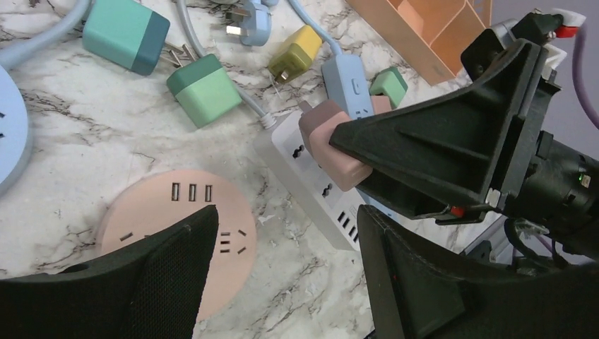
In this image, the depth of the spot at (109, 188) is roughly 21.4 centimeters.
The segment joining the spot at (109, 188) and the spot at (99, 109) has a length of 5.6 centimeters.
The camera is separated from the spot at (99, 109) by 21.5 centimeters.
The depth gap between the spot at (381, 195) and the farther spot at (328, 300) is 11.6 centimeters.
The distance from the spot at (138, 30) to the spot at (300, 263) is 24.3 centimeters.
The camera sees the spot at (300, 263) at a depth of 31.2 centimeters.
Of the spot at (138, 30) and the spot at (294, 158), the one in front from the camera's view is the spot at (138, 30).
